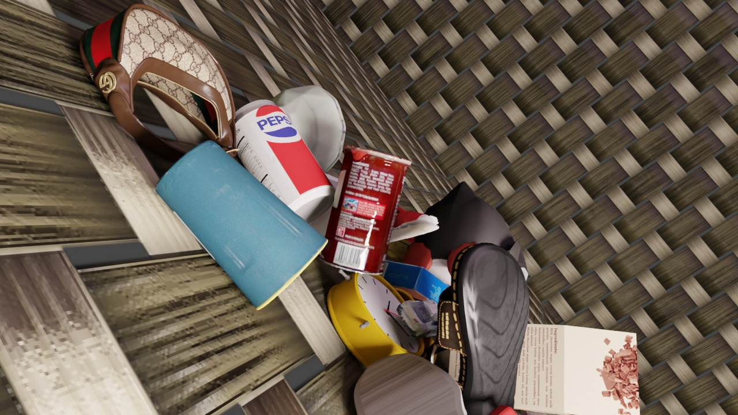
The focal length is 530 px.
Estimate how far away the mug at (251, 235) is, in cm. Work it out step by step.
Endpoints: (178, 159), (296, 277)
Actual size ≈ 13.1 cm
Size in pixels = sqrt((296 - 178)^2 + (277 - 159)^2) = 167 px
Depth = focal length * actual size / size in pixels = 530 * 13.1 / 167 = 41.6 cm
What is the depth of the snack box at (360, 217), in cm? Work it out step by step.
Endpoints: (378, 151), (347, 270)
Actual size ≈ 12.7 cm
Size in pixels = sqrt((378 - 347)^2 + (270 - 151)^2) = 123 px
Depth = focal length * actual size / size in pixels = 530 * 12.7 / 123 = 54.7 cm
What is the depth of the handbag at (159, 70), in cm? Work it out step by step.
Endpoints: (138, 4), (227, 150)
Actual size ≈ 16.0 cm
Size in pixels = sqrt((227 - 138)^2 + (150 - 4)^2) = 171 px
Depth = focal length * actual size / size in pixels = 530 * 16.0 / 171 = 49.6 cm
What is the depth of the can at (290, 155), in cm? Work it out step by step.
Endpoints: (241, 107), (315, 218)
Actual size ≈ 14.6 cm
Size in pixels = sqrt((315 - 241)^2 + (218 - 107)^2) = 133 px
Depth = focal length * actual size / size in pixels = 530 * 14.6 / 133 = 58.2 cm
